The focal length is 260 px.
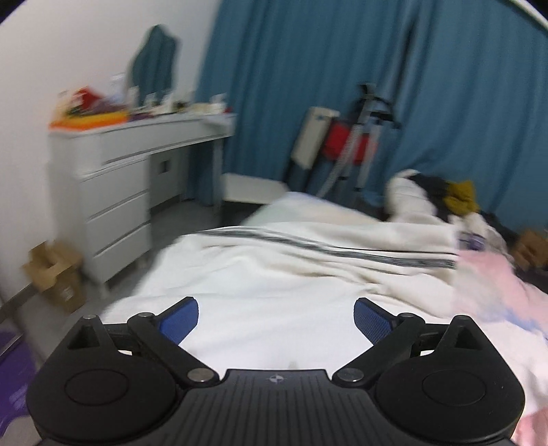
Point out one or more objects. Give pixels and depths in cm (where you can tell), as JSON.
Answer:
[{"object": "dark striped band", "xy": [365, 256]}, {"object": "cardboard box", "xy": [55, 274]}, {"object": "white drawer desk", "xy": [113, 178], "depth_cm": 89.2}, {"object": "white garment", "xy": [274, 274], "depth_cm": 46.2}]

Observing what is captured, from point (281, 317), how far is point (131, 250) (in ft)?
3.604

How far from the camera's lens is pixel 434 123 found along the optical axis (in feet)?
4.399

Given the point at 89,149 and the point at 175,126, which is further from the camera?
the point at 175,126

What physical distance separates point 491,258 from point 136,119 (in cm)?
160.4

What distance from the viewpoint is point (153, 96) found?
1246 millimetres

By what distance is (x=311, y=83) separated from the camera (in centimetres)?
148.7

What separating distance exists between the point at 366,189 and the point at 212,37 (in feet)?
5.337

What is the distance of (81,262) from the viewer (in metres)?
0.963

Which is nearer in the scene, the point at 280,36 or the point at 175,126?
the point at 175,126

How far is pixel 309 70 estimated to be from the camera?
57.01 inches

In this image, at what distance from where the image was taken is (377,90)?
139.4cm

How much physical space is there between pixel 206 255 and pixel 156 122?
0.892 meters

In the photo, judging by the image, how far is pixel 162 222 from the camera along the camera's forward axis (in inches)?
69.15

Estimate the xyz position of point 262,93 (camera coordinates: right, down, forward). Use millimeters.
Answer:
(-105, -1022, 1606)

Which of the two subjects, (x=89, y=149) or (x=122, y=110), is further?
(x=122, y=110)

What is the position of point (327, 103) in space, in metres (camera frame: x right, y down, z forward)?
(0.331, -0.897, 1.523)

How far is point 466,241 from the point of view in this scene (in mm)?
1108
